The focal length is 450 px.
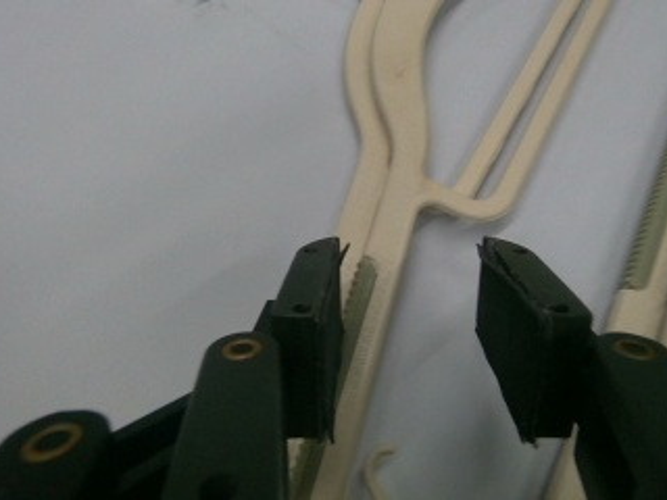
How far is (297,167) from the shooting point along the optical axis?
143mm

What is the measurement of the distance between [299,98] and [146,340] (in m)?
0.090

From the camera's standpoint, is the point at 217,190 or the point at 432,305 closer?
the point at 432,305

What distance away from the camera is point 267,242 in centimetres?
13.3

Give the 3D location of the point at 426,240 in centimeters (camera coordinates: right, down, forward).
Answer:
(2.7, -0.3, 12.9)

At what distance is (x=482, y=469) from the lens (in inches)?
4.05

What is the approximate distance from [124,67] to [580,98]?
160 mm

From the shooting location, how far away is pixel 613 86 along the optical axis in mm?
146

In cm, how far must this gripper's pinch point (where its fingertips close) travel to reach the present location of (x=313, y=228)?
3.4

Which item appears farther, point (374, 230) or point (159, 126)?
point (159, 126)

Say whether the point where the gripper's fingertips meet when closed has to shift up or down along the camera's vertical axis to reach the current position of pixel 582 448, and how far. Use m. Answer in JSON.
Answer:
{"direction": "down", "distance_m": 0.023}

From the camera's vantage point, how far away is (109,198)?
5.68 inches

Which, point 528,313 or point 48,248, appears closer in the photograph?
point 528,313

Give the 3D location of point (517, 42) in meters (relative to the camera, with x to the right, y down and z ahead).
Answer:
(0.067, -0.075, 0.158)

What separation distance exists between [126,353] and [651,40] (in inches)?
7.87

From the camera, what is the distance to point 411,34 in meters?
0.161

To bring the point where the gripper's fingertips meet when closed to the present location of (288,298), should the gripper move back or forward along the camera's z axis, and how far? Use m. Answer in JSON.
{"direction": "back", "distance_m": 0.037}

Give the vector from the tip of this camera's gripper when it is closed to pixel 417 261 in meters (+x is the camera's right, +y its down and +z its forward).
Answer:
(0.006, -0.004, 0.014)

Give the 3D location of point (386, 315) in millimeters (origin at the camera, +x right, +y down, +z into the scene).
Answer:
(14, 17, 115)

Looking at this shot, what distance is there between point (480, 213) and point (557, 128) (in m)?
0.044

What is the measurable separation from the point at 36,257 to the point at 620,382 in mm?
149

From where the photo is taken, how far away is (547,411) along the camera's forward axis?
2.81 inches

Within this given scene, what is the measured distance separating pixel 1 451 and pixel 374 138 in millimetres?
117

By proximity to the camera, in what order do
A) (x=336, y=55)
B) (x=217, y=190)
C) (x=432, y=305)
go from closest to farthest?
(x=432, y=305)
(x=217, y=190)
(x=336, y=55)

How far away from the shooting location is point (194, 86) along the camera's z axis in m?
0.161

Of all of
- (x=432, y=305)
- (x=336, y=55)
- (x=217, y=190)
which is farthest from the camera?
(x=336, y=55)

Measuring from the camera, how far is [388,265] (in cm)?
12.2
